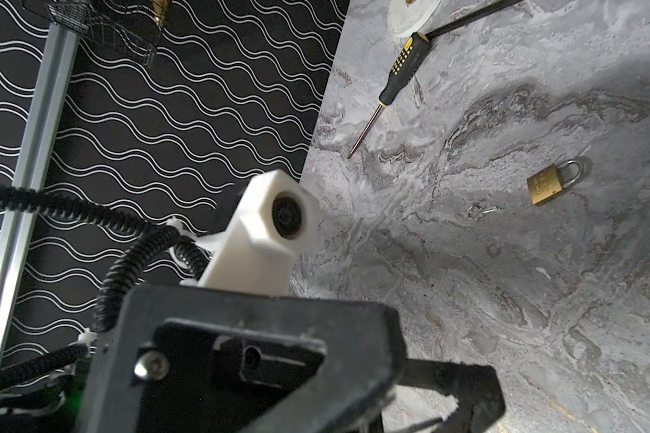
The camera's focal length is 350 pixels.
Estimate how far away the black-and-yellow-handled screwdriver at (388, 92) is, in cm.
46.3
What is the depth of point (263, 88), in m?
0.69
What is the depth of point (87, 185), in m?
0.57
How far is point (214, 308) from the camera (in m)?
0.09
